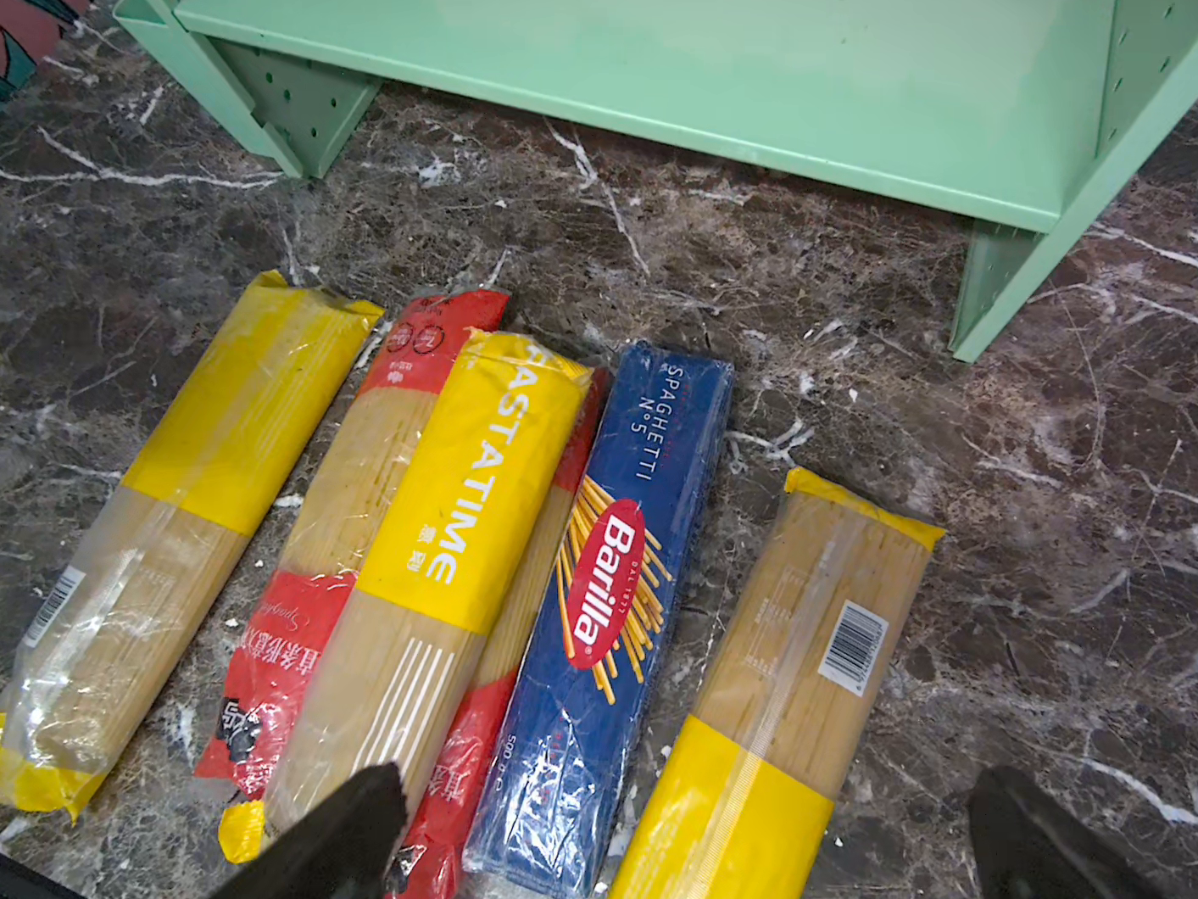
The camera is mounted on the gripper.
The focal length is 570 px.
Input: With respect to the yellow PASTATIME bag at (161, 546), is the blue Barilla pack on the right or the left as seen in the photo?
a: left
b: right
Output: b
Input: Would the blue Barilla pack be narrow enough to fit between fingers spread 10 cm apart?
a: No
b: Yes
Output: b
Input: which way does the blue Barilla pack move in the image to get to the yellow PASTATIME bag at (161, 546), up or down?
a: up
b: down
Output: a
